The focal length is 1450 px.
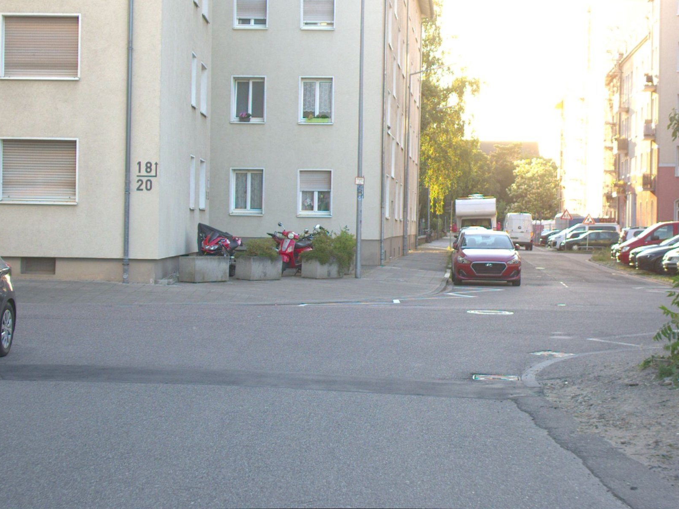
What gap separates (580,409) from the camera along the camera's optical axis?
13293 mm

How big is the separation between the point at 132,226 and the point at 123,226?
0.69 ft

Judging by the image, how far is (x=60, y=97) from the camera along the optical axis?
1273 inches

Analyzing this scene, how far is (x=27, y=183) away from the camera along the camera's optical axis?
32679 millimetres

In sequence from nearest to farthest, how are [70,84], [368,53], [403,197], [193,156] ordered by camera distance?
[70,84]
[193,156]
[368,53]
[403,197]

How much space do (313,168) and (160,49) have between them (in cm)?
1690

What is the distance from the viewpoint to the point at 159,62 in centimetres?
3229

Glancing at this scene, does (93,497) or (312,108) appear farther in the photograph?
(312,108)

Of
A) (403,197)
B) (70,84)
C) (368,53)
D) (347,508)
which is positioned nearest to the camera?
(347,508)

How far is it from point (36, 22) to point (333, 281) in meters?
9.47

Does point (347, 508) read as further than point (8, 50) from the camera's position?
No

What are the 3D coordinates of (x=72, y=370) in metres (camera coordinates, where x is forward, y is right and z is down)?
(14.62, -2.69, 1.16)

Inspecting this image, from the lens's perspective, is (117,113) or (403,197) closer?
(117,113)

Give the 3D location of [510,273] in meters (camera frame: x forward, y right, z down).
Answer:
(38.13, 4.48, 0.49)

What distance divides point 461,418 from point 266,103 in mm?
37480

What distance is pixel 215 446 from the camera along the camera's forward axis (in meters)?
10.3

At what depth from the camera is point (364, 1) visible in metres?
48.5

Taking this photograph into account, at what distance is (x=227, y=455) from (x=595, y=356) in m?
9.32

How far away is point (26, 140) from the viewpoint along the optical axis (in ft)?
107

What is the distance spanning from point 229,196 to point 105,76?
16970mm

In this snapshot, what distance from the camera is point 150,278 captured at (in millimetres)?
32507

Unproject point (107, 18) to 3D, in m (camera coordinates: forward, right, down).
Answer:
(32.29, -5.16, -5.23)

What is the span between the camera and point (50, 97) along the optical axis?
3234 centimetres
